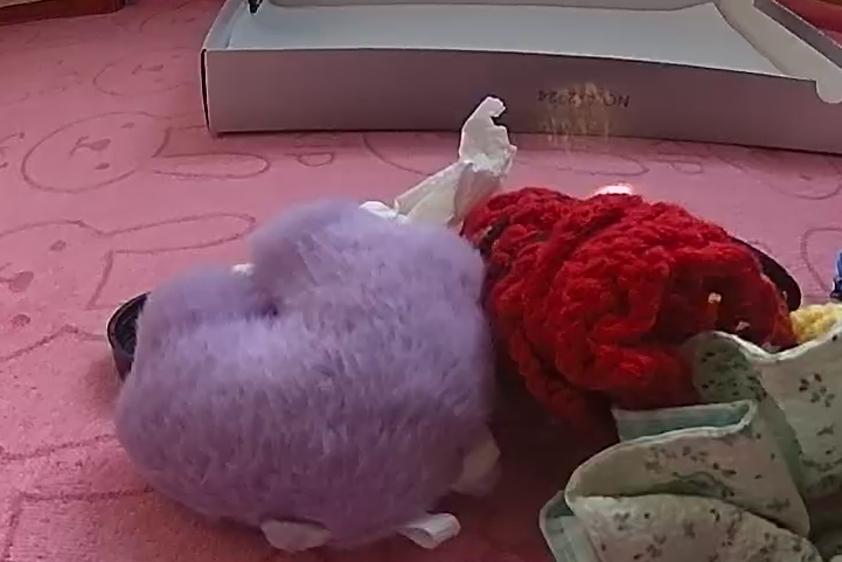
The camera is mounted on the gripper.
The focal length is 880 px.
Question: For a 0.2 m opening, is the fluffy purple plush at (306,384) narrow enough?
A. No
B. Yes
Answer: B

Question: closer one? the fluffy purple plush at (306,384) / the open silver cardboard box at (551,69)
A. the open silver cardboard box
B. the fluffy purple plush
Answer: B

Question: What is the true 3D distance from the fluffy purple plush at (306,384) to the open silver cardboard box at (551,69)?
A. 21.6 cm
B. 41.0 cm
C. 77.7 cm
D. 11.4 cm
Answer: A

